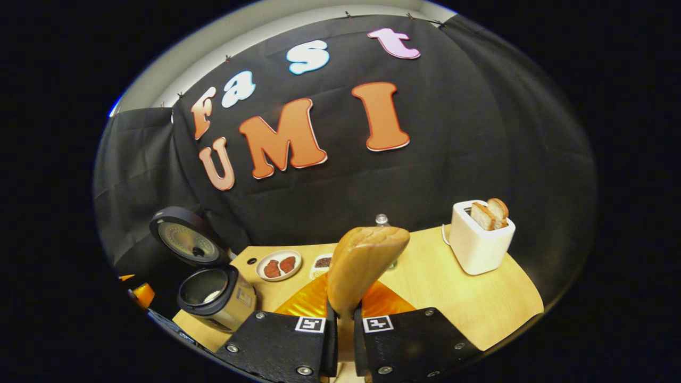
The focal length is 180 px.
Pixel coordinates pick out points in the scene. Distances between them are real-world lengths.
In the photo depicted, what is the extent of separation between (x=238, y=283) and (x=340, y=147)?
59.6cm

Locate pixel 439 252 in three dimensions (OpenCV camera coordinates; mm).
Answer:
(317, 210, 462)

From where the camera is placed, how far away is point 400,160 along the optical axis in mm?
586

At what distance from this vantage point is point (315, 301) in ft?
0.292

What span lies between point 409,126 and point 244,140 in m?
0.687

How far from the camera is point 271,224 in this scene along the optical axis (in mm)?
783

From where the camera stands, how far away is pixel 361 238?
0.079 metres

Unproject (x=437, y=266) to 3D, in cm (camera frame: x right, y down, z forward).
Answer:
(28.3, 23.7, 40.6)

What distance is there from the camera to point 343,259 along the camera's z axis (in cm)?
7.7

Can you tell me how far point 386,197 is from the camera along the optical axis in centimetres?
64.3

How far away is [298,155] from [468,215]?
0.625 m

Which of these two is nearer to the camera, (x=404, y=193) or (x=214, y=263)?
(x=214, y=263)

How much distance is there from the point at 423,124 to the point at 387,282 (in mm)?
609

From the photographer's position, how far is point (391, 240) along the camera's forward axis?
7.7 cm

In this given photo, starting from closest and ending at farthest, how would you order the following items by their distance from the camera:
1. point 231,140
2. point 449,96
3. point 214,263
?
point 214,263
point 449,96
point 231,140

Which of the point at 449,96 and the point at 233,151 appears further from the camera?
the point at 233,151

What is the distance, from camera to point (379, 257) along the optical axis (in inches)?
2.94

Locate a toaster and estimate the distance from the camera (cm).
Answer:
(479, 233), 28.2 cm
